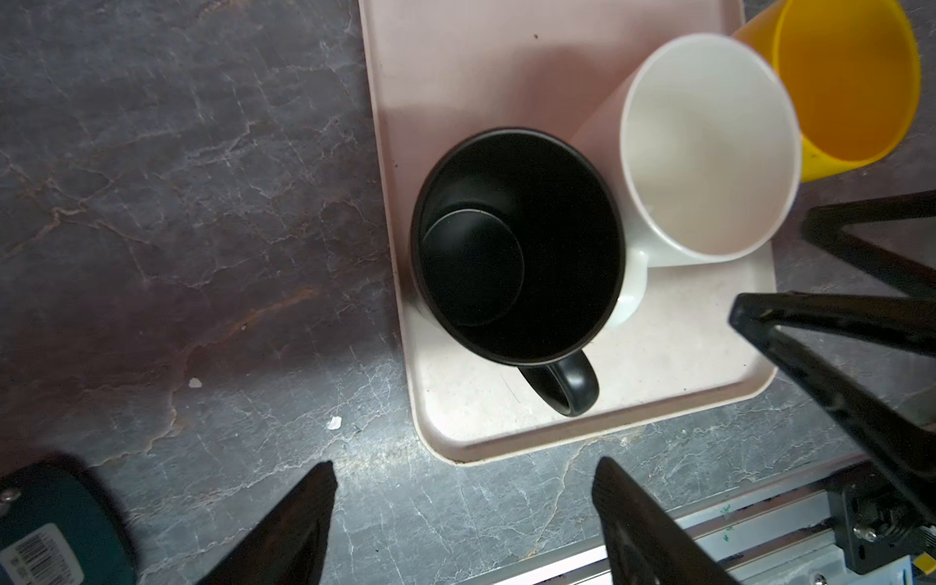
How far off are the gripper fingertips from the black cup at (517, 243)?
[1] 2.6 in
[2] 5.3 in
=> 2
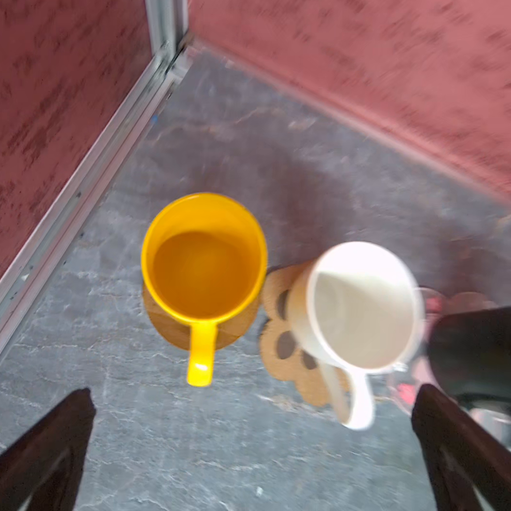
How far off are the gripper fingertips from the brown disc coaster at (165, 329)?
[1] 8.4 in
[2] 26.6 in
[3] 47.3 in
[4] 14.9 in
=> 1
